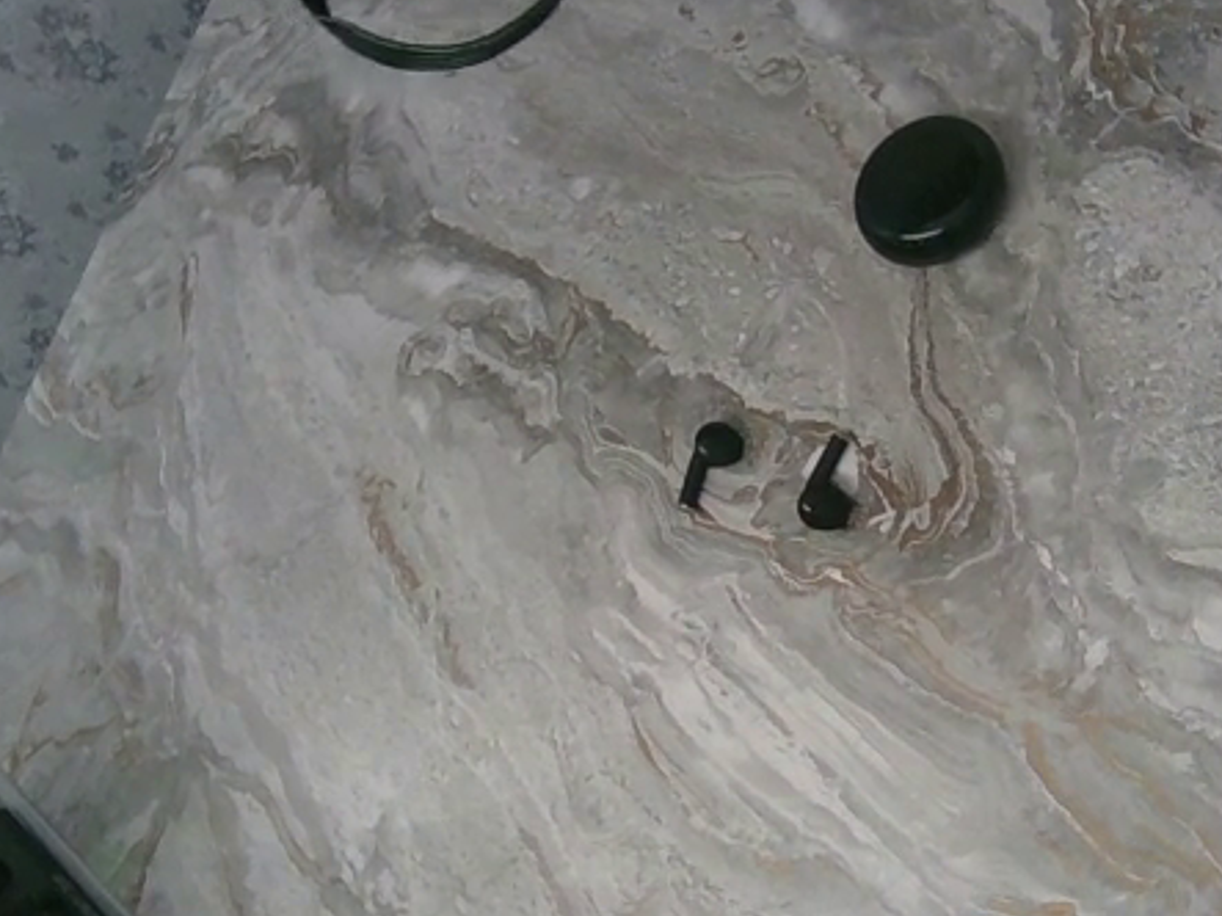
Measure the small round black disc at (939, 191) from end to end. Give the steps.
Real size ≈ 4.8 cm
Endpoints: (856, 191), (1005, 191)
Apparent size = 1005 - 856 = 149 px
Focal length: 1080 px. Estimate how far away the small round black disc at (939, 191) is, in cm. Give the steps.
Distance from the camera = focal length × real size / apparent size = 1080 × 4.8 / 149 = 34.8 cm
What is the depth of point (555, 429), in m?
0.414
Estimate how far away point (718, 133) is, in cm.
41.0
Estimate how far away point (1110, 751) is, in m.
0.289
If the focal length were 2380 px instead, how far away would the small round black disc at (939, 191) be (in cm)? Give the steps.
Distance from the camera = focal length × real size / apparent size = 2380 × 4.8 / 149 = 76.7 cm
